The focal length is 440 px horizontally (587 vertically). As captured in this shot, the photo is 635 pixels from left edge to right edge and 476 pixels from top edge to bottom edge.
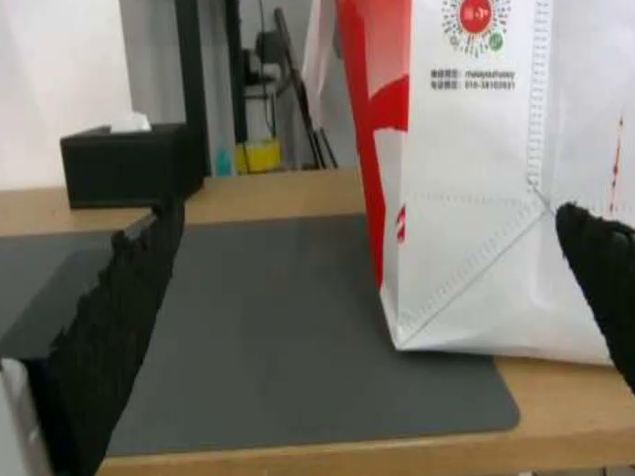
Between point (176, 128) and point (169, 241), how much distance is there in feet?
2.23

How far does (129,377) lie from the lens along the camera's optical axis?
9.7 cm

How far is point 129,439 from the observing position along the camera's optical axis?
305 millimetres

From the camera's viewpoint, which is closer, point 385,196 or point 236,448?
point 236,448

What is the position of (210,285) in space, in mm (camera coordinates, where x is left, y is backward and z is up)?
(113, -475, -38)

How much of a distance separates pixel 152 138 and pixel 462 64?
1.821 feet

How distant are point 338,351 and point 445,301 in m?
0.09

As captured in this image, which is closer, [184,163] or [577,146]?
[577,146]

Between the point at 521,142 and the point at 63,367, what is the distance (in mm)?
298

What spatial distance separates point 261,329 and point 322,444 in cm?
13.1

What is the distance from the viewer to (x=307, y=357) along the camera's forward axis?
0.36m

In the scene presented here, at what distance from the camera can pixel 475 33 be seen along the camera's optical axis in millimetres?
293

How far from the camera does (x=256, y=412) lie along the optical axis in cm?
31.3

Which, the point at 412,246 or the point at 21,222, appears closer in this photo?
the point at 412,246

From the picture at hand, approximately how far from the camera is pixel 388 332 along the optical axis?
379 millimetres

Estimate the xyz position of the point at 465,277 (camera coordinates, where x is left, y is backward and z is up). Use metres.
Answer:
(-0.108, -0.320, -0.022)

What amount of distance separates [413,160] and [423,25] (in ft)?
0.23

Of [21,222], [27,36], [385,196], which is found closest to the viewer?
[385,196]

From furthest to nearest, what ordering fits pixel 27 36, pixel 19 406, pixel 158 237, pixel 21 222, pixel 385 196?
pixel 27 36 > pixel 21 222 > pixel 385 196 > pixel 158 237 > pixel 19 406

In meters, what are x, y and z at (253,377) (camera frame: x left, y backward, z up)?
(0.049, -0.345, -0.080)

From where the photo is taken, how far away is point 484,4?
0.954 feet

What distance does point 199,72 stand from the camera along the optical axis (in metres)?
1.01

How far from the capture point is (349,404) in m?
0.31
